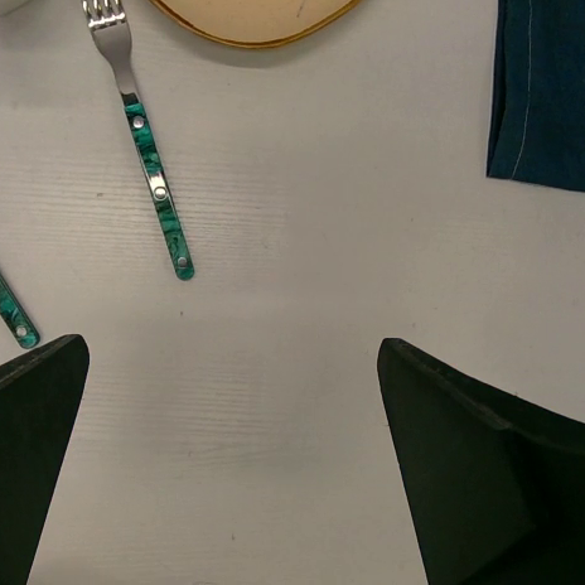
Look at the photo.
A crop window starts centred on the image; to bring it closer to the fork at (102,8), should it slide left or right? left
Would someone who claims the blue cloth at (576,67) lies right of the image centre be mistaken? no
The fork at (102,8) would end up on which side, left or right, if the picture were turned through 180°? right
